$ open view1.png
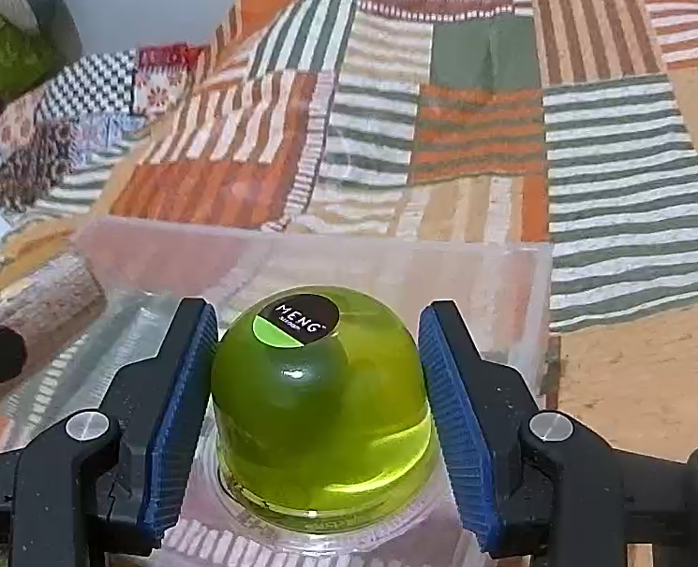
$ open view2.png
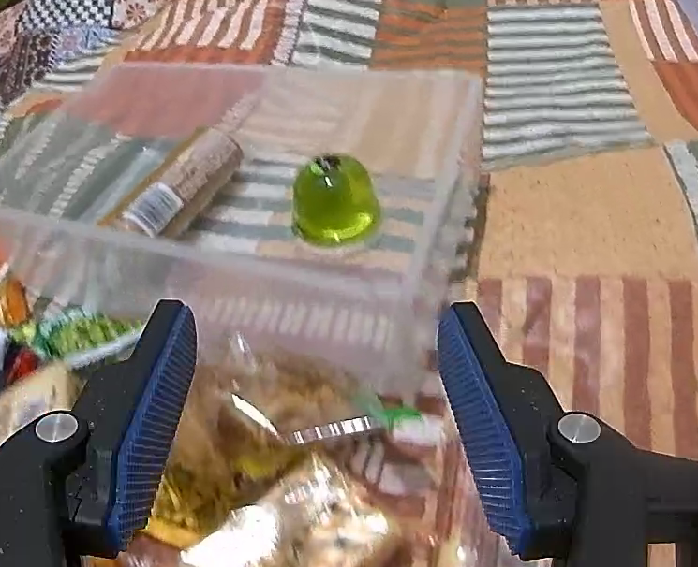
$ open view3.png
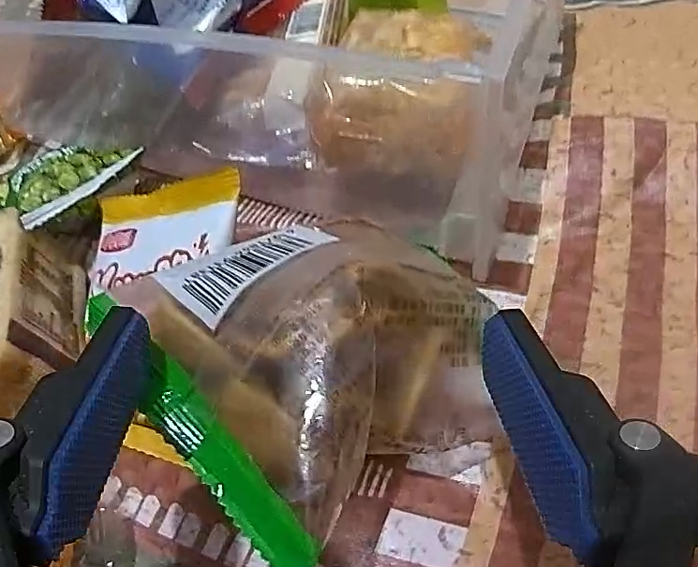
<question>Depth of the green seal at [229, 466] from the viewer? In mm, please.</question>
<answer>102</answer>
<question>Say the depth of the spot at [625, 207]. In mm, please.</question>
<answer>176</answer>
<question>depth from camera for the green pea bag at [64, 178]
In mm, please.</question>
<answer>189</answer>
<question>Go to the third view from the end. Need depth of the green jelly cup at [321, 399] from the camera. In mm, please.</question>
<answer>99</answer>
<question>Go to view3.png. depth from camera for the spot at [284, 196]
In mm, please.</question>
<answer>196</answer>
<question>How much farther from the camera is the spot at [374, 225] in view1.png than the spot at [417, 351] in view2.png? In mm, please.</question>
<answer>197</answer>
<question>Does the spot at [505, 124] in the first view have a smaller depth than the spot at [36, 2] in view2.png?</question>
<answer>yes</answer>
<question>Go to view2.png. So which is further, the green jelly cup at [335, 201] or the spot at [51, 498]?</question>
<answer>green jelly cup at [335, 201]</answer>
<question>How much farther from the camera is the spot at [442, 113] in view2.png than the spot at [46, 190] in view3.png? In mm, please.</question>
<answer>127</answer>
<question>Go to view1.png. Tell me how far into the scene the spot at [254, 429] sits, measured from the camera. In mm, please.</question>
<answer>102</answer>
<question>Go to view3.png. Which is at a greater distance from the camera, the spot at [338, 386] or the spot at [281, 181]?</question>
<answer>spot at [281, 181]</answer>
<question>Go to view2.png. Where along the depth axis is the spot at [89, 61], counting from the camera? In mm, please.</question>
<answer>575</answer>
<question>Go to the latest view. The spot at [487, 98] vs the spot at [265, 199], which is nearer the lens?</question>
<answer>spot at [487, 98]</answer>
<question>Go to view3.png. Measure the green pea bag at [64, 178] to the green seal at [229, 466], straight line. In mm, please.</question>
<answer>137</answer>
